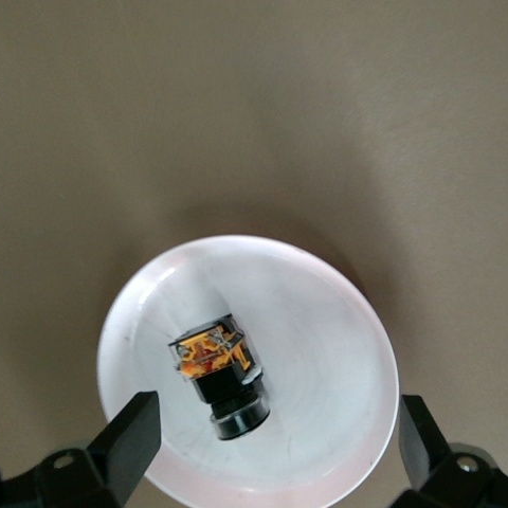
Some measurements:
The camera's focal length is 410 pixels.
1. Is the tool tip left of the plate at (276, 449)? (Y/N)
N.
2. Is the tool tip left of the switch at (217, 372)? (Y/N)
N.
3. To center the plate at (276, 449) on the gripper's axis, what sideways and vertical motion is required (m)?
It's 0.010 metres to the left and 0.075 metres down.
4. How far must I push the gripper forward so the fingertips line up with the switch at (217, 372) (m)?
0.060 metres or so.
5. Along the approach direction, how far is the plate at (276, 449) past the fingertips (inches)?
3.5 inches more.
